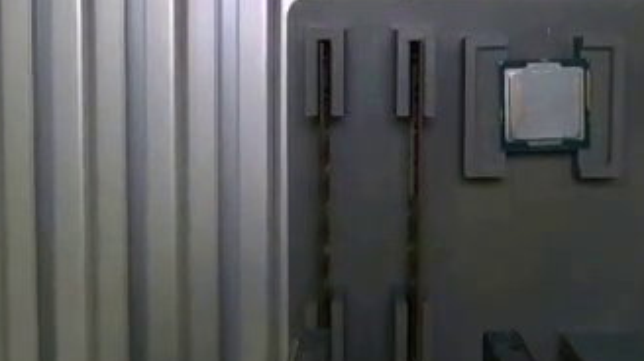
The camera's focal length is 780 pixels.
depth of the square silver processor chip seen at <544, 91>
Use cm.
31.1 centimetres

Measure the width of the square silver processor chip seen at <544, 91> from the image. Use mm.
33 millimetres

